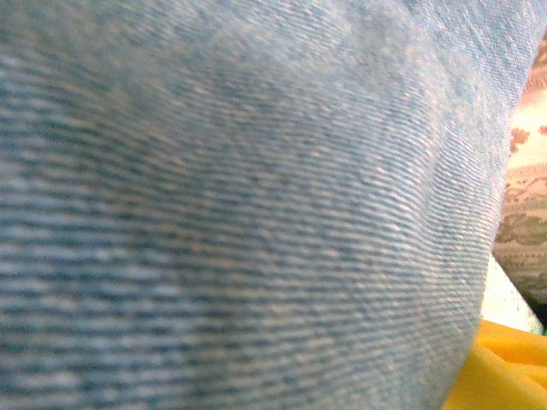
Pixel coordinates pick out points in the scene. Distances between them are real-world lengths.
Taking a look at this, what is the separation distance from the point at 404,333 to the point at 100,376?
0.049 m

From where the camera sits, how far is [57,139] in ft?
0.130

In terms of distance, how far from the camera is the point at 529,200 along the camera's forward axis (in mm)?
299

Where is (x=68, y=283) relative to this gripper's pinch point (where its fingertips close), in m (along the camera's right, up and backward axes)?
(-0.025, 0.026, 0.056)

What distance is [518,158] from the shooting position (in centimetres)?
26.2

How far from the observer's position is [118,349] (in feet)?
0.125

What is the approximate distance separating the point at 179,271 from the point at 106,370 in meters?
0.013

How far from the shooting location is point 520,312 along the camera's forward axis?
38.4 cm

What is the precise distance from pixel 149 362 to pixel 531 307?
609 millimetres

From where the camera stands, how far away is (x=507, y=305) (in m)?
0.352

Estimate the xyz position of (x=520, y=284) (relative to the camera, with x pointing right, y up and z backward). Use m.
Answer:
(0.327, -0.106, -0.440)

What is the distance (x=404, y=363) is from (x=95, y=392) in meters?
0.050

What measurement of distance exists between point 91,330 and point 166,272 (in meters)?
0.010

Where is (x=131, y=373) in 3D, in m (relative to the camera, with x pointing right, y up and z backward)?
(-0.017, -0.020, -0.038)

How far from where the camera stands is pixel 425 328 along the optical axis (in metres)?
0.064

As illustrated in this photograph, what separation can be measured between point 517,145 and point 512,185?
0.170ft

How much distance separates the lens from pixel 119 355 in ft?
0.125

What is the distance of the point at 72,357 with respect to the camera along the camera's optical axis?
3.6 centimetres

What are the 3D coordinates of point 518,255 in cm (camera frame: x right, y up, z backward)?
(28.0, -5.8, -38.2)

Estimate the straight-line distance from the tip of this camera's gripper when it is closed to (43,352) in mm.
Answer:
67
